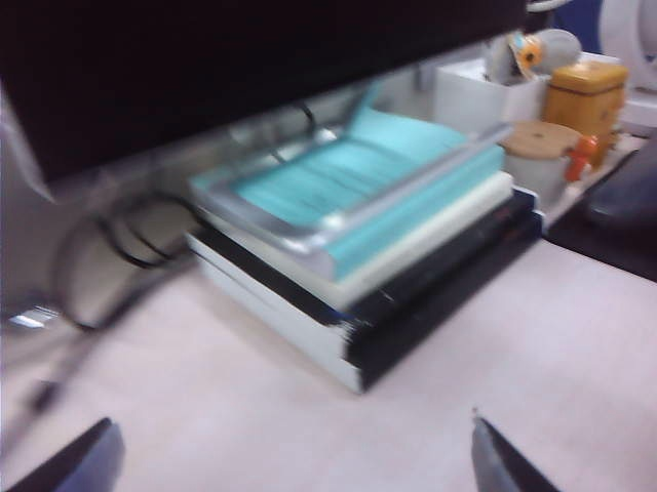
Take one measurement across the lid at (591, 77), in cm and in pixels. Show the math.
Real span ≈ 8.5 cm
Edge pixels: (552, 77), (626, 77)
Span in the image = 626 - 552 = 74 px
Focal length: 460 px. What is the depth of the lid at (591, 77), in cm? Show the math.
Depth = focal length · real span / span in the image = 460 · 8.5 / 74 = 52.8 cm
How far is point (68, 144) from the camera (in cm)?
23.1
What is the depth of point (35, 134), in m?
0.219
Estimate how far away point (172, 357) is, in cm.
37.0
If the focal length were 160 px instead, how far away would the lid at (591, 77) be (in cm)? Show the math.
Depth = focal length · real span / span in the image = 160 · 8.5 / 74 = 18.4 cm
